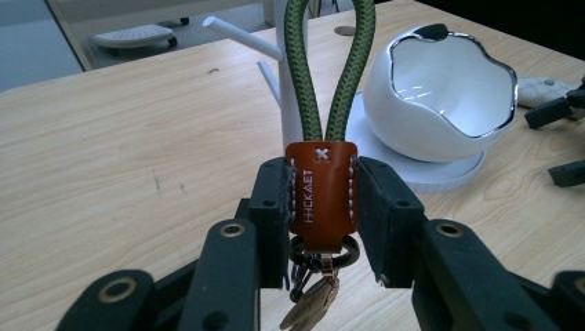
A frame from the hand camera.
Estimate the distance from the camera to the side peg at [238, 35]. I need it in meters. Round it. 0.17
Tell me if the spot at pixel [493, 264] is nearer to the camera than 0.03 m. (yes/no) No.
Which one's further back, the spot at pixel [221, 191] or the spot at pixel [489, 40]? spot at pixel [489, 40]
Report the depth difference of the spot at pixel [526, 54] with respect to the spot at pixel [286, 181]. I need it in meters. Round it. 0.40
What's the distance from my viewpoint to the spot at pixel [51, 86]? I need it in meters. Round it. 0.42
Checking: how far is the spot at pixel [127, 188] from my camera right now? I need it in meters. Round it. 0.28
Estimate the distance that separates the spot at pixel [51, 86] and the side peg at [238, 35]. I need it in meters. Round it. 0.40
